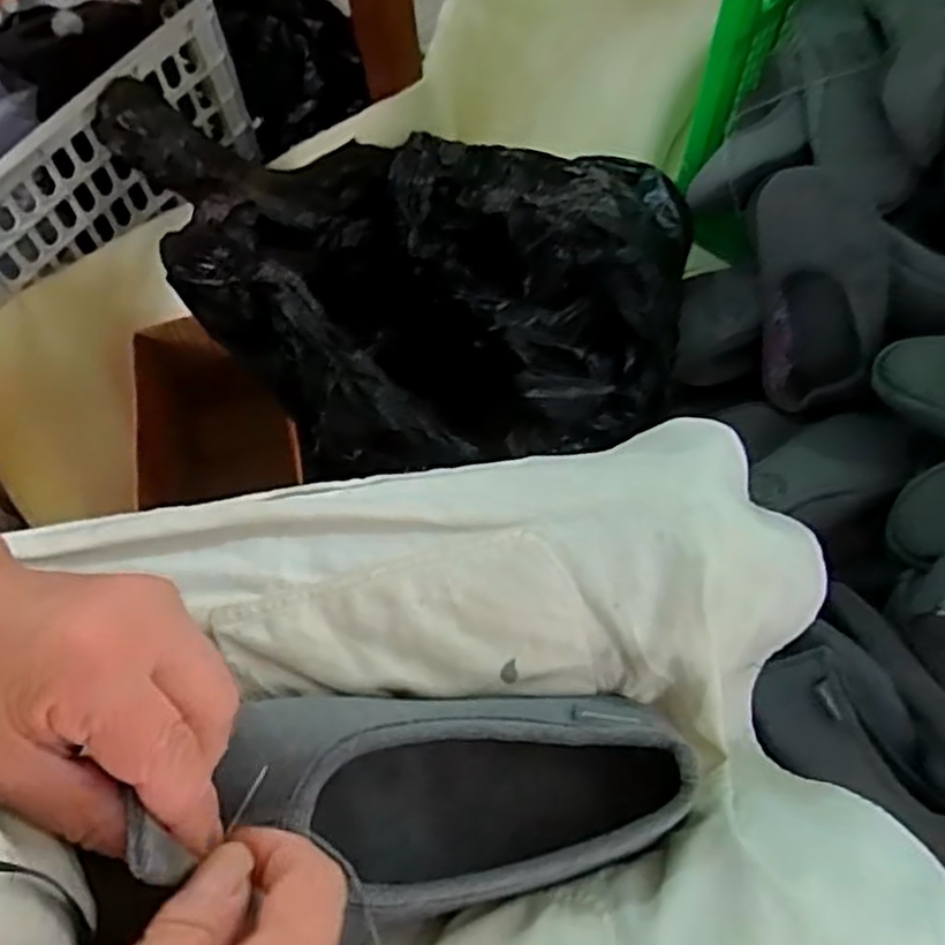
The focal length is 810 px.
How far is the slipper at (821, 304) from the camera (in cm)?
71.8
